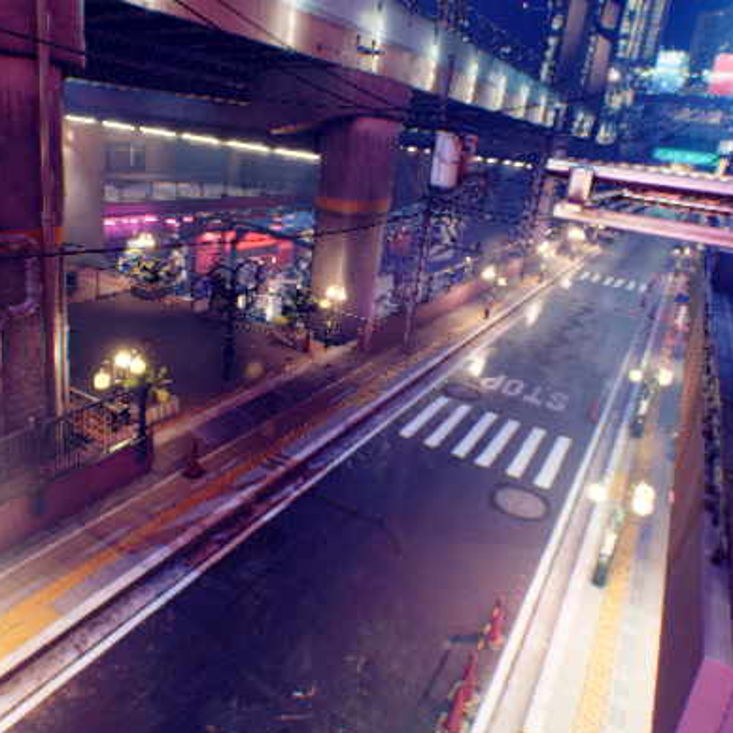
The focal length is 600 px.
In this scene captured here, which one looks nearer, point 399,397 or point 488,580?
point 488,580

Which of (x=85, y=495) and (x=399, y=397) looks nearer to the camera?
(x=85, y=495)

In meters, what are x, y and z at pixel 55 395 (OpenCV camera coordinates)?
(-6.01, 0.53, 11.67)

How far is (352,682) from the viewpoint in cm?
929

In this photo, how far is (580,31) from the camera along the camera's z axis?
4289 centimetres

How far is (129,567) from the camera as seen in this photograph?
1048cm

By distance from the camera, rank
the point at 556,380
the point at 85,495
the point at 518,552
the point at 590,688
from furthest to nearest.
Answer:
1. the point at 556,380
2. the point at 518,552
3. the point at 85,495
4. the point at 590,688

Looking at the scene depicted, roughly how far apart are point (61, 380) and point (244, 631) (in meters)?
6.19

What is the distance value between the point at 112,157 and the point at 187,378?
171ft

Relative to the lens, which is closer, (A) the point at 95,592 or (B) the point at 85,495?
(A) the point at 95,592

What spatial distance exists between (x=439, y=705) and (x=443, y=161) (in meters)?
14.5

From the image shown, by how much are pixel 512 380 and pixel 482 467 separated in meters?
6.60

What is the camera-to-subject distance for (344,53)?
664 inches

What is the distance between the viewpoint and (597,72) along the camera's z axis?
55.2m

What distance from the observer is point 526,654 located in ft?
33.5

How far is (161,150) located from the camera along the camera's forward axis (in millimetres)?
64663

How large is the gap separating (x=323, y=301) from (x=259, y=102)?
7.28m

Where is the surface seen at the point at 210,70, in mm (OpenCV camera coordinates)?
(-4926, -9363, 18294)

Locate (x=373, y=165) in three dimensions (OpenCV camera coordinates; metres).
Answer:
(0.22, -7.09, 20.65)

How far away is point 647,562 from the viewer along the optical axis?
12.6m

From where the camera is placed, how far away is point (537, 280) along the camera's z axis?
120ft

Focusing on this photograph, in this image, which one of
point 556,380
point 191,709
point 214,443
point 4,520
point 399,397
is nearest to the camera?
point 191,709

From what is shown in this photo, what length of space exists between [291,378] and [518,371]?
8971 mm
